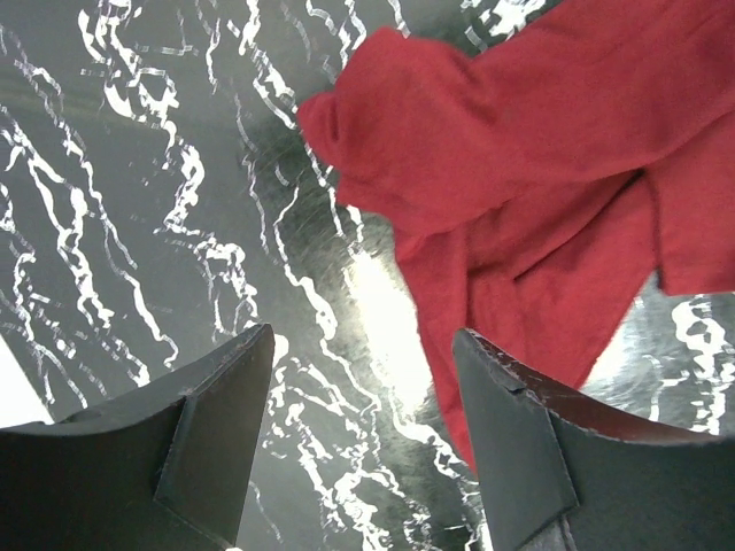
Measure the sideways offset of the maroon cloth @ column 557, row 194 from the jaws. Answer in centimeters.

right by 13.0 cm

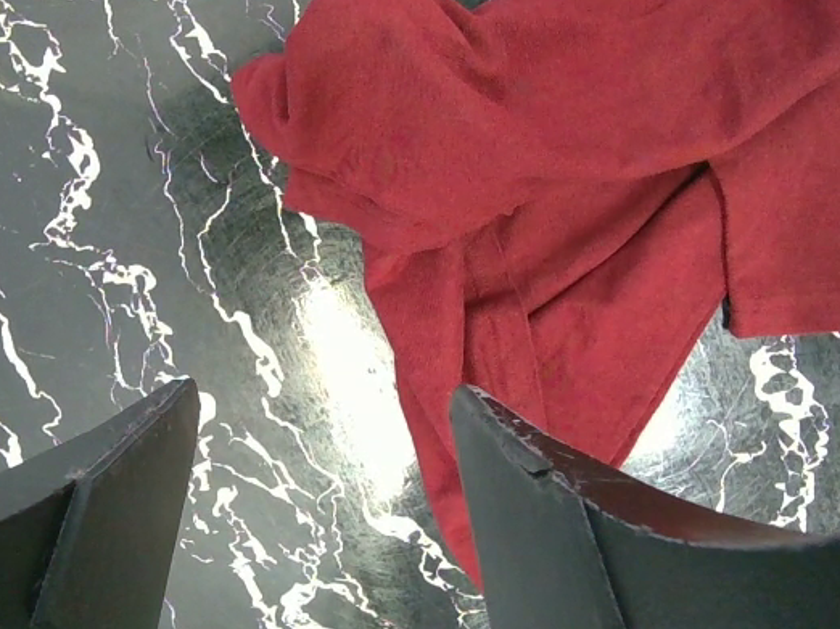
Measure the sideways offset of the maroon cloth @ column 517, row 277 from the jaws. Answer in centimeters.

right by 9.6 cm

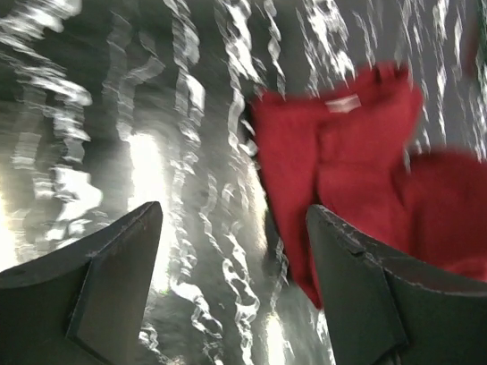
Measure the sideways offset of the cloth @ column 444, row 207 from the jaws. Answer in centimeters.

right by 23.2 cm

